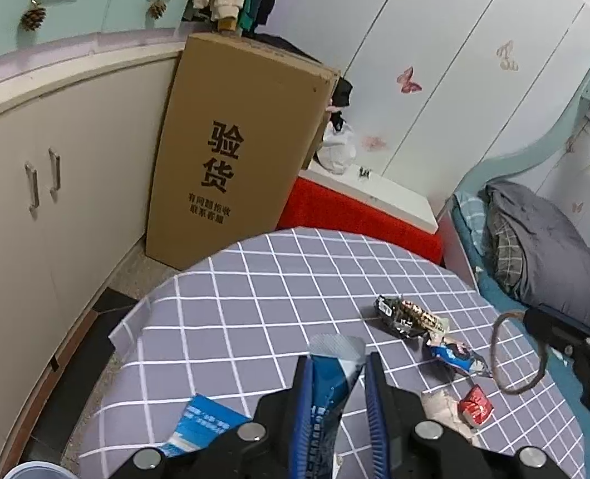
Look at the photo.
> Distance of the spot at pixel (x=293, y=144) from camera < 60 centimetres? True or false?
false
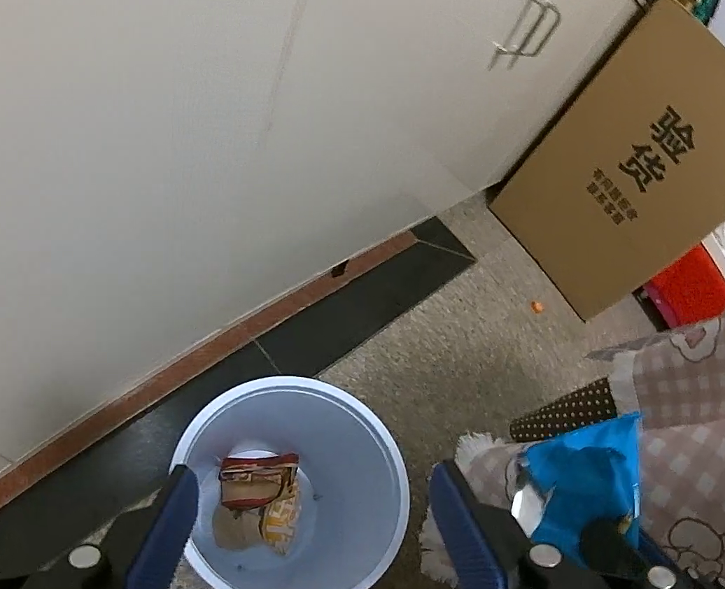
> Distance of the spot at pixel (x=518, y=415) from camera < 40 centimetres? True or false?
false
